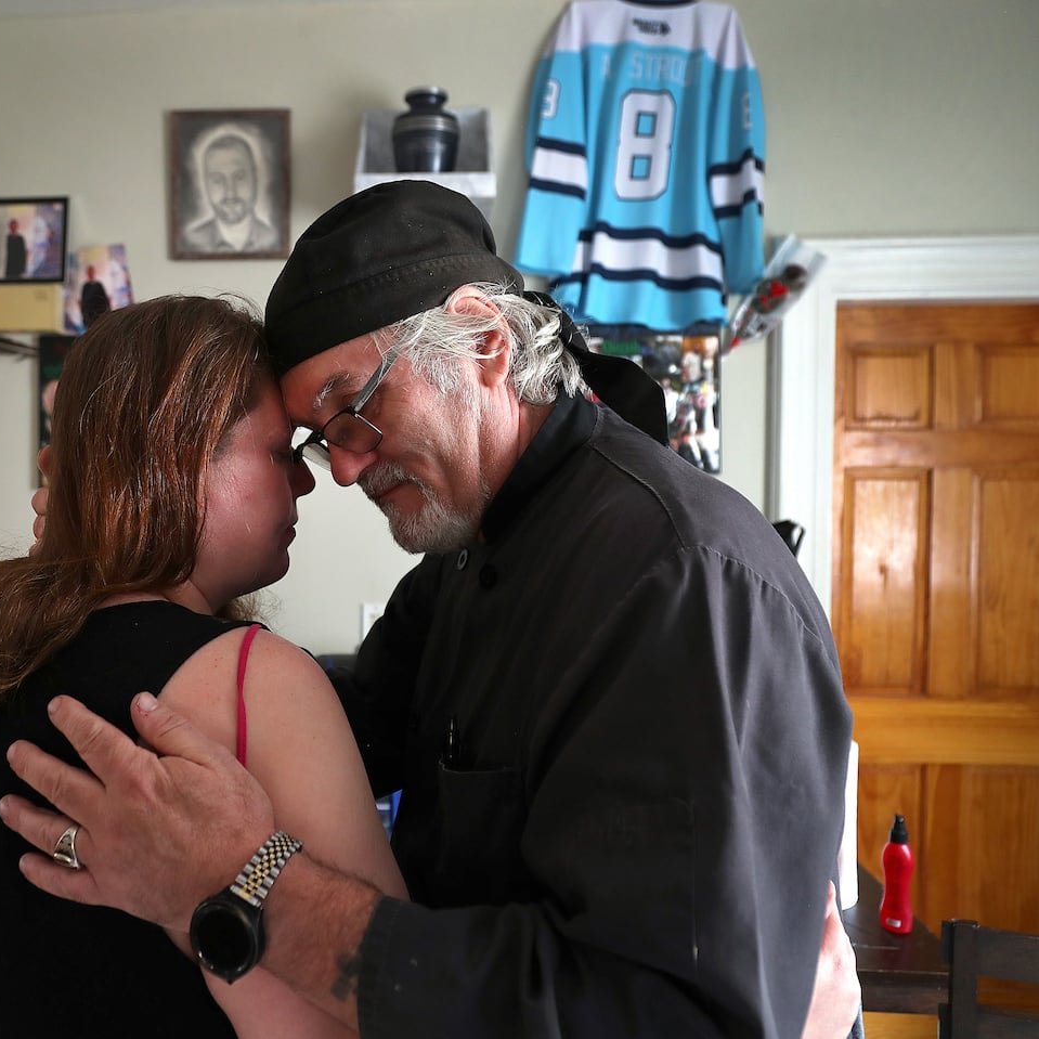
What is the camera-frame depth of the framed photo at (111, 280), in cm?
336.5
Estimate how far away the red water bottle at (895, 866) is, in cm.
203.5
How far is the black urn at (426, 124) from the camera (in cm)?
299.6
